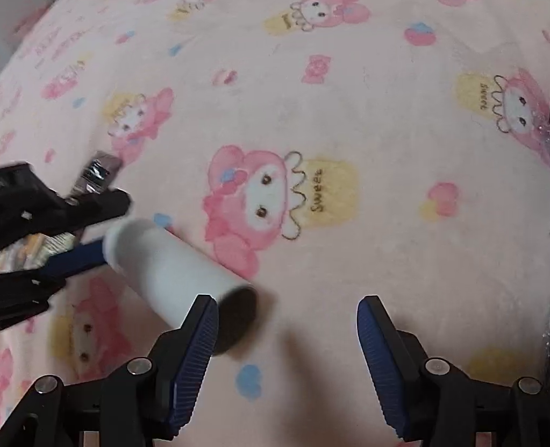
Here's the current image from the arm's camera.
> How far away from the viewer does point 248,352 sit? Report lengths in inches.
Close to 6.5 inches.
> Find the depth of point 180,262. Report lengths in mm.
It's about 167 millimeters away.
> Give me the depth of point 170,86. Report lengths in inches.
Around 11.1 inches.
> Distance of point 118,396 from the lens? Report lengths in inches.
I'd say 2.5 inches.
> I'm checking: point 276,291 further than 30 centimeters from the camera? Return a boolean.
False
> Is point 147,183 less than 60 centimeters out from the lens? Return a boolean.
True
